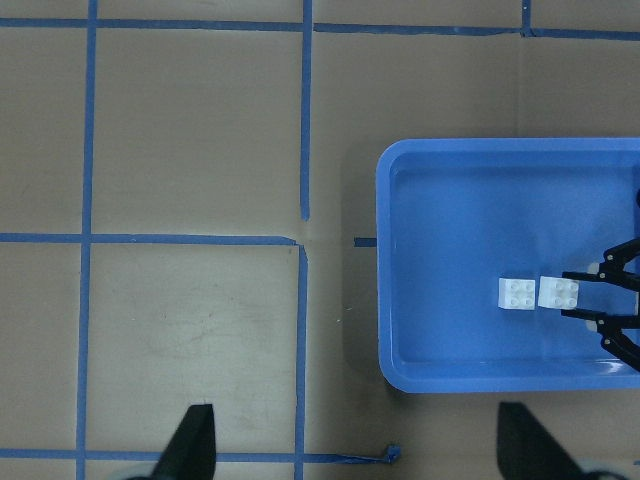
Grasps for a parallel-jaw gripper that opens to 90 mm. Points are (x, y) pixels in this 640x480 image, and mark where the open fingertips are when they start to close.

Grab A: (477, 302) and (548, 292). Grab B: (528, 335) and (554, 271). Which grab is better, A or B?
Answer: A

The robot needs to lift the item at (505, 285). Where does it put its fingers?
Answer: [[489, 292], [537, 293]]

